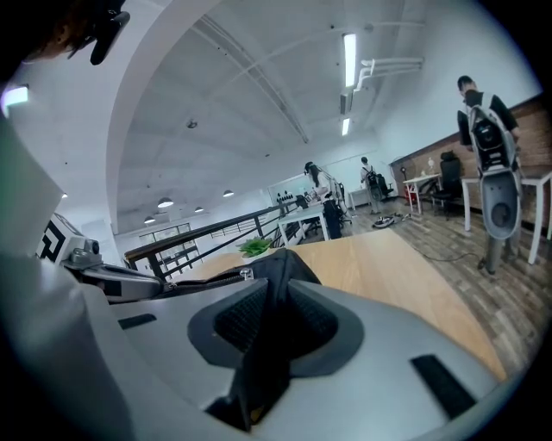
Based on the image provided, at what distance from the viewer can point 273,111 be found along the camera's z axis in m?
2.991

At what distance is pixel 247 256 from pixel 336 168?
5.662 m

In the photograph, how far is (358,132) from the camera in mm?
4223

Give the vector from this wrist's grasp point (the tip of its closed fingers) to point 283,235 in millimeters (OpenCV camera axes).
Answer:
(106, 260, 2115)

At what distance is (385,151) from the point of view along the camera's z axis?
3.675m

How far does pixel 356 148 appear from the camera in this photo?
14.523 feet

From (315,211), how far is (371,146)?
4.555m

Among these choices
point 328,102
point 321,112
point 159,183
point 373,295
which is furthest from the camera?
point 159,183

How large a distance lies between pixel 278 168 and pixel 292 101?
3.266 metres

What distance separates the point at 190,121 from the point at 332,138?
204.22 inches

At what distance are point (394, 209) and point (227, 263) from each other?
13.674 feet

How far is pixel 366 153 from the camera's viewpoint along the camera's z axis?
4.292 meters

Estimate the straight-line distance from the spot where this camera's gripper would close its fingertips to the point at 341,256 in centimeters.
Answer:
42.5

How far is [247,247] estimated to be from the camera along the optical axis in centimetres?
47.9

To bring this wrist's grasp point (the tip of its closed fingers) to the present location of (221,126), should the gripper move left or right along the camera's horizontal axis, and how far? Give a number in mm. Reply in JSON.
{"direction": "left", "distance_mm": 1541}

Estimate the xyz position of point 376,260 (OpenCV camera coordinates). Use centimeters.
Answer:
(30.6, 13.4, 33.5)

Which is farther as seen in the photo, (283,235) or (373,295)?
(283,235)

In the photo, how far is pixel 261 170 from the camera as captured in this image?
6000 millimetres

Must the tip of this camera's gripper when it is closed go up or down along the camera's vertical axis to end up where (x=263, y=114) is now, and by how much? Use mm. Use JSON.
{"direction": "up", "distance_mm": 2898}

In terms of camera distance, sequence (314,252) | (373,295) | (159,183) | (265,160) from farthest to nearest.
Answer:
(265,160), (159,183), (314,252), (373,295)

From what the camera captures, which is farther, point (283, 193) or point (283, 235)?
point (283, 193)

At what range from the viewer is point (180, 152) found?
3.322 metres

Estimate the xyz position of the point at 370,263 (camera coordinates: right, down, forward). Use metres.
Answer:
(0.282, 0.142, 0.333)

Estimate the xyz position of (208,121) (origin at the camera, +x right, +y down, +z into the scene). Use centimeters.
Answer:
(-174.5, -243.7, 260.1)

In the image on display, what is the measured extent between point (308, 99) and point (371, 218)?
355.8 centimetres

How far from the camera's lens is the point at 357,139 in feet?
14.228

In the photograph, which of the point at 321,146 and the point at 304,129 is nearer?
the point at 304,129
